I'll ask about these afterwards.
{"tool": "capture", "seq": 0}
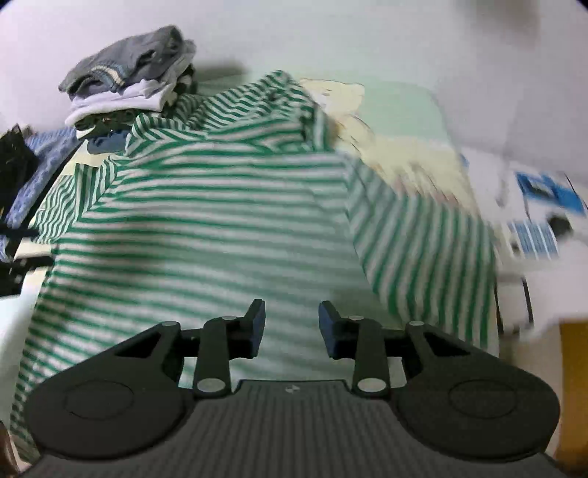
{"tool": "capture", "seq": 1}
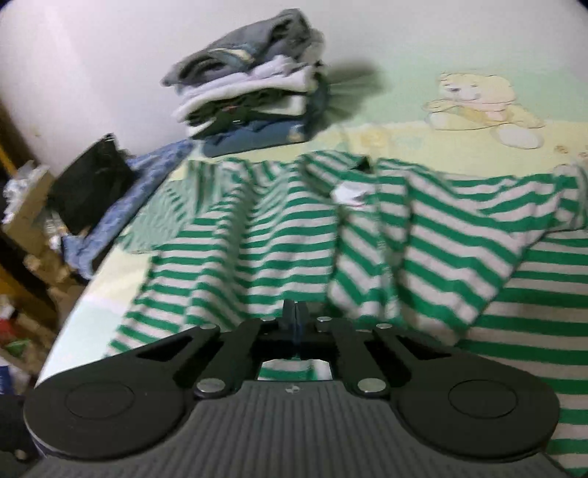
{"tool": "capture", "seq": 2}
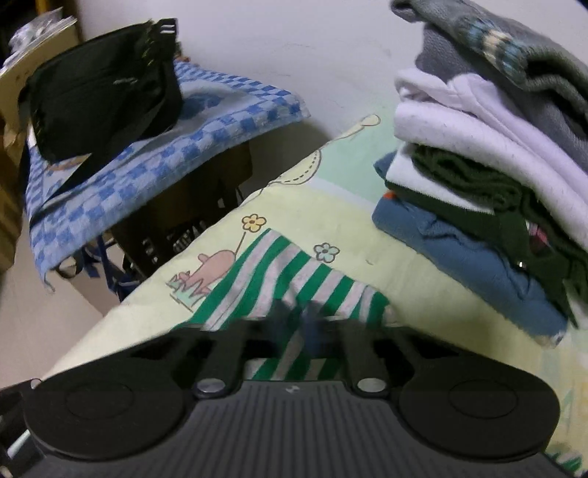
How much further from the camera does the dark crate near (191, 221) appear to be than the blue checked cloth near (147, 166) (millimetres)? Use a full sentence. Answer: In this image, the dark crate near (191, 221) is behind the blue checked cloth near (147, 166) by roughly 191 millimetres.
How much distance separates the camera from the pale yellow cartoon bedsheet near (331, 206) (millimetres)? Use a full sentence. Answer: The photo places the pale yellow cartoon bedsheet near (331, 206) at a depth of 221 millimetres.
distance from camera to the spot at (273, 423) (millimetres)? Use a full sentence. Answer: The spot at (273, 423) has a depth from the camera of 45 millimetres.
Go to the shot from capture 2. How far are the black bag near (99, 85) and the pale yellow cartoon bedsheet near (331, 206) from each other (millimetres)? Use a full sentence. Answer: In the real scene, the black bag near (99, 85) and the pale yellow cartoon bedsheet near (331, 206) are separated by 310 millimetres, point to point.
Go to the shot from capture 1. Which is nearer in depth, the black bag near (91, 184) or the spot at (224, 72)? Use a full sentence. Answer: Between the black bag near (91, 184) and the spot at (224, 72), the one more in the foreground is the spot at (224, 72).
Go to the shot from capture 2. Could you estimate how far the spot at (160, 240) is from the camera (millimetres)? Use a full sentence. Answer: Looking through the camera, the spot at (160, 240) is about 425 millimetres away.
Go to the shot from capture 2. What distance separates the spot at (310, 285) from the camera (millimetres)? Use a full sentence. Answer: As far as I can tell, the spot at (310, 285) is 173 millimetres from the camera.
